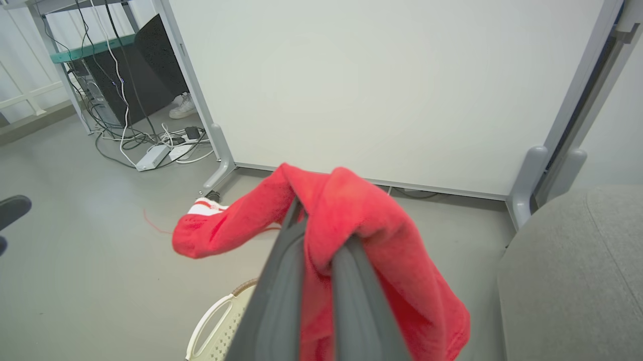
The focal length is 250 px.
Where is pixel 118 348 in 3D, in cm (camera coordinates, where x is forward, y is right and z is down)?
(53.8, -46.2, 39.1)

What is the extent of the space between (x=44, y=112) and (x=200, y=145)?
1.623 m

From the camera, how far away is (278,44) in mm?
625

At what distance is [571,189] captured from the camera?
0.586 meters

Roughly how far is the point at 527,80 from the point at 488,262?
43.2cm

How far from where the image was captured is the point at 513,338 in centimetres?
34.5

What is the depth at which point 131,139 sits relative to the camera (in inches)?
55.85

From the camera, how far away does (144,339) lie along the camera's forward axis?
548 millimetres

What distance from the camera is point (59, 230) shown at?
877 mm

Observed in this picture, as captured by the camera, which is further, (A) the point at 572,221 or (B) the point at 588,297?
(A) the point at 572,221

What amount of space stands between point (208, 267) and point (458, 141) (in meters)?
0.751

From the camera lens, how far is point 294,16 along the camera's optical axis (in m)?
0.572

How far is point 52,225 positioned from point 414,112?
1.356 m

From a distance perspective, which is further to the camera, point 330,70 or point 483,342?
point 330,70

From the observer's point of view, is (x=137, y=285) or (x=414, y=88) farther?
(x=137, y=285)

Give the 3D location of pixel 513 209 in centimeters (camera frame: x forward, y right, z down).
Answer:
(63.9, 51.5, 8.2)

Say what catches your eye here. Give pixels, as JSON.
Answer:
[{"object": "shorts", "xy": [361, 210]}]

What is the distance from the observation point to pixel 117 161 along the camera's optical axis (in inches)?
48.68
